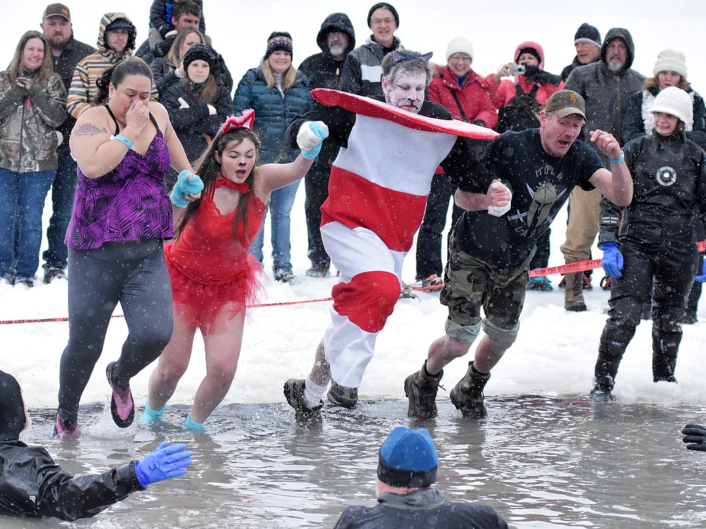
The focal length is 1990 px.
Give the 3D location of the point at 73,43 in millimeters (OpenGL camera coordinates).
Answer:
(-2639, 2087, -18778)

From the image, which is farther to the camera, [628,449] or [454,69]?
[454,69]

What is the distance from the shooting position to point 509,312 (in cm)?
1277

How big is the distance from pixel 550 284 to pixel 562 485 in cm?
1090

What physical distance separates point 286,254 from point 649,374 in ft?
16.7

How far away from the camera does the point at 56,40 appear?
18527 mm

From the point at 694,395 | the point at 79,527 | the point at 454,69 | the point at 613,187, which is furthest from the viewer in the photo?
the point at 454,69

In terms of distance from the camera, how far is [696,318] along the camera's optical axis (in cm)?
1892

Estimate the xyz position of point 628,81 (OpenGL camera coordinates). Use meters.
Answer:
(2.62, 1.74, -18.93)

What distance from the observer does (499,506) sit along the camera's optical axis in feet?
29.3

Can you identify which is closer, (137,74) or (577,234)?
(137,74)

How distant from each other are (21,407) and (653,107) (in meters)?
7.55

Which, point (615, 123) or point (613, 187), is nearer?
point (613, 187)

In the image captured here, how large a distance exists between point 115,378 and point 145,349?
0.64 m

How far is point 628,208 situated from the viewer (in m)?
14.7

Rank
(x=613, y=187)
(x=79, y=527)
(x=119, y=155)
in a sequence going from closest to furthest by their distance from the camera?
(x=79, y=527), (x=119, y=155), (x=613, y=187)

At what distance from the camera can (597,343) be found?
17016 mm

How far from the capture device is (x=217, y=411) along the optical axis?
12.9 metres

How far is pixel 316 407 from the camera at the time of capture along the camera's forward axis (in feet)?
40.1

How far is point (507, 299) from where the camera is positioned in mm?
12773

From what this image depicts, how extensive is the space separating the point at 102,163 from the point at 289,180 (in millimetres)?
1676

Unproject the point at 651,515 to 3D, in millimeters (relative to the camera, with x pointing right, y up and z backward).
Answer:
(1306, -1098, -8721)

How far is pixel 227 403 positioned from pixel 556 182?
9.36 feet
